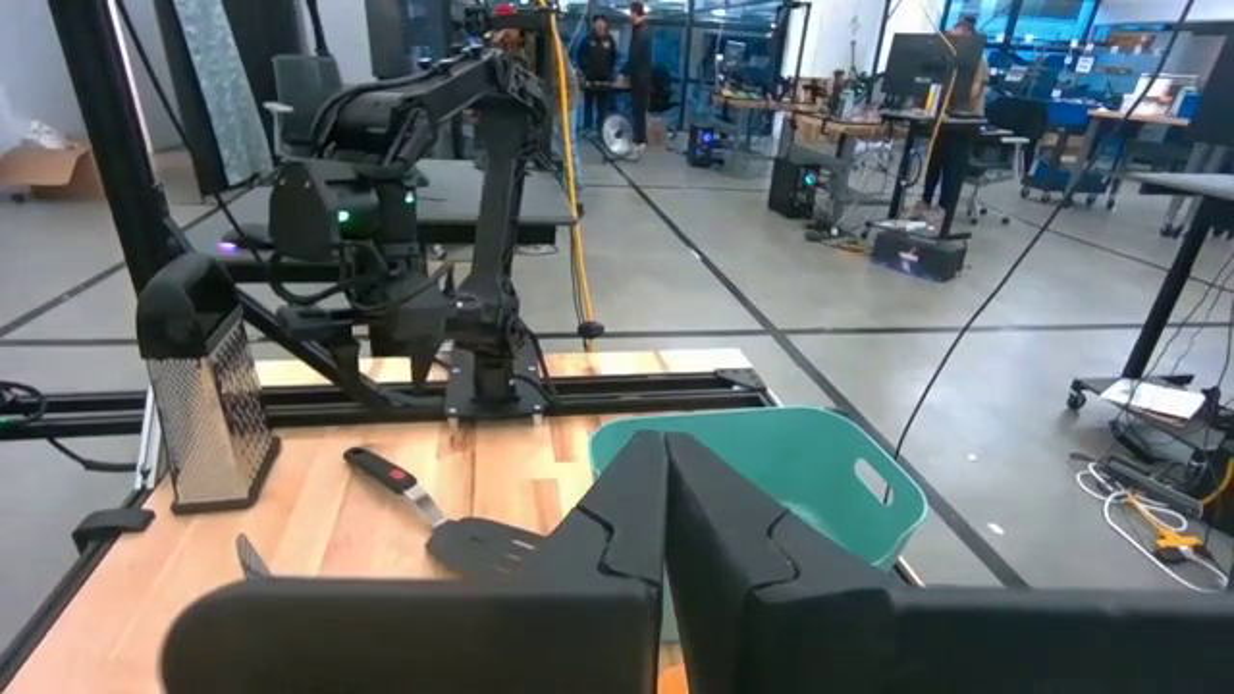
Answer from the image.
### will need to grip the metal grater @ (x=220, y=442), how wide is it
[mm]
about 103 millimetres

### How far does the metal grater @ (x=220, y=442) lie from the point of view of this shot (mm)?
about 609 millimetres

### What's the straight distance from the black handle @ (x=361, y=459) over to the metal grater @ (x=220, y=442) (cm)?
about 13.9 centimetres

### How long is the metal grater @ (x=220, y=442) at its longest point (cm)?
about 25.7 centimetres

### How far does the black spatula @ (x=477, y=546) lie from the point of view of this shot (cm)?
about 58.3 centimetres

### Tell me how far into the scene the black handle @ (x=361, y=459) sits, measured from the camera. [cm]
about 69.3 centimetres

